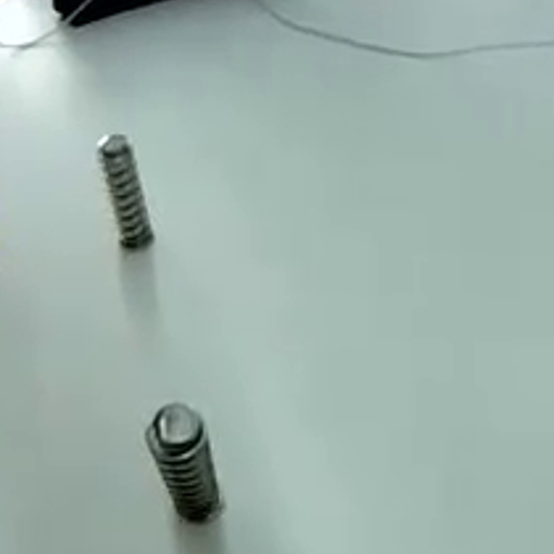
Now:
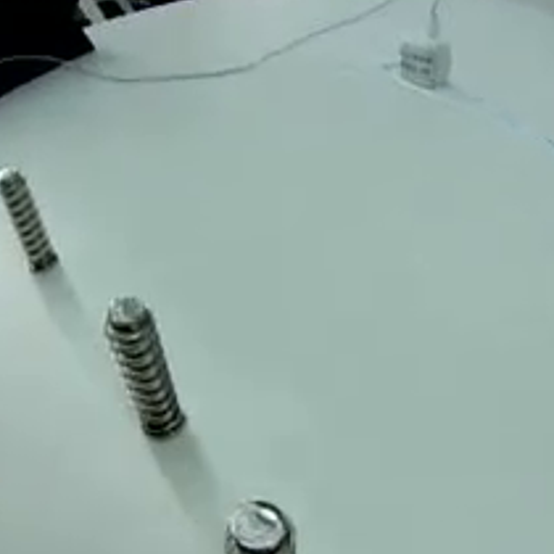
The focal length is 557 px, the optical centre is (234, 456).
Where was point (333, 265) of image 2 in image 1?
[446, 360]
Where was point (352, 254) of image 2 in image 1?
[470, 353]
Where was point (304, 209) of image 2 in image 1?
[439, 272]
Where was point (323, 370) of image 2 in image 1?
[386, 496]
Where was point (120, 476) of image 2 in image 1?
[140, 542]
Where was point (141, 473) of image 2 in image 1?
[161, 547]
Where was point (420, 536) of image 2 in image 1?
out of view
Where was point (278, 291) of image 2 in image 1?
[375, 374]
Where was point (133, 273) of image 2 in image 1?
[229, 289]
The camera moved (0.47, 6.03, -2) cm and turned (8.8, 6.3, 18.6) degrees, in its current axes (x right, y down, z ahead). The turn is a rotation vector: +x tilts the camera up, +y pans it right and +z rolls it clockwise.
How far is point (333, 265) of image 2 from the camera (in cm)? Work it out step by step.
Match in image 1: (446, 360)
Lens distortion: too large to triangulate
Estimated depth ~ 24.1 cm
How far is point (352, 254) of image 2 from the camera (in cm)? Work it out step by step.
Match in image 1: (470, 353)
Lens distortion: too large to triangulate
Estimated depth ~ 24.4 cm
